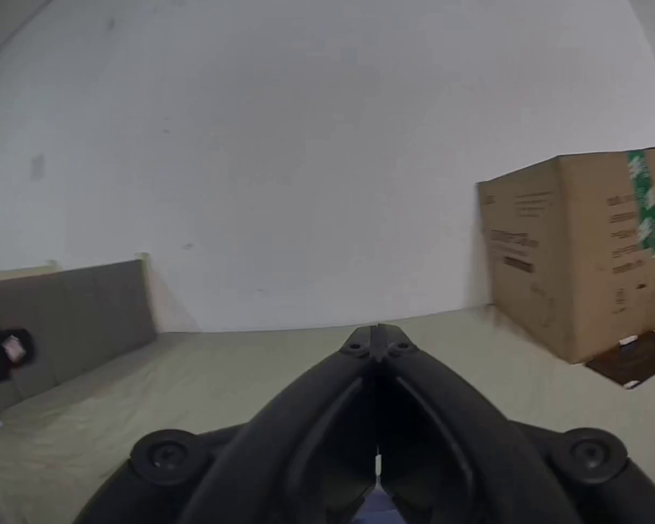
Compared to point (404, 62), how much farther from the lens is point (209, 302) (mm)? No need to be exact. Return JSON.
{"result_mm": 274}
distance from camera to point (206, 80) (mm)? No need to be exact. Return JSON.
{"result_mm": 1193}
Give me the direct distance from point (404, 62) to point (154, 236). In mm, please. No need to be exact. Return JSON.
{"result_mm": 1385}
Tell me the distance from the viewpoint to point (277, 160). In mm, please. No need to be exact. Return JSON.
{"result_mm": 1195}
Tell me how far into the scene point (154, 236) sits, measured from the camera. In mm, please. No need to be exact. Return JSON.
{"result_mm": 1336}
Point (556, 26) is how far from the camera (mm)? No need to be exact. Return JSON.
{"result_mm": 875}
